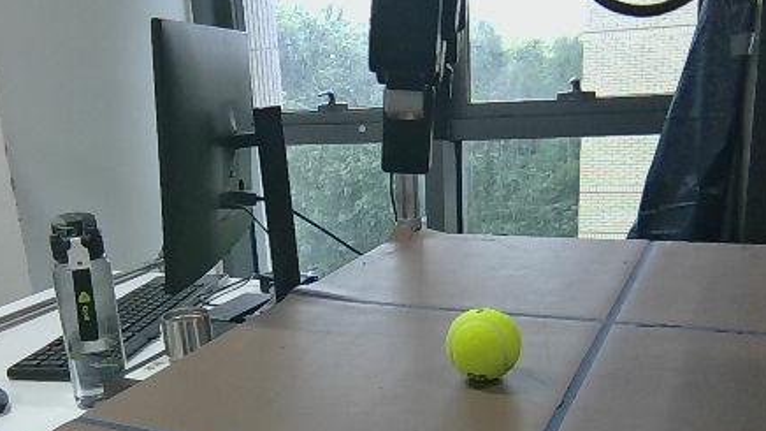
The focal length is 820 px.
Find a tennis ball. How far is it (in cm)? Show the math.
Pixel: (485, 336)
Edges: (447, 344), (520, 344)
Span in pixels = 520 - 447 = 73 px
Actual span ~ 6.6 cm
Distance from the camera = focal length * actual span / span in pixels = 820 * 6.6 / 73 = 74.1 cm
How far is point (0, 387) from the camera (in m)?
1.057
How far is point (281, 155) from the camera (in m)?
1.212
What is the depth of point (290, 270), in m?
1.247
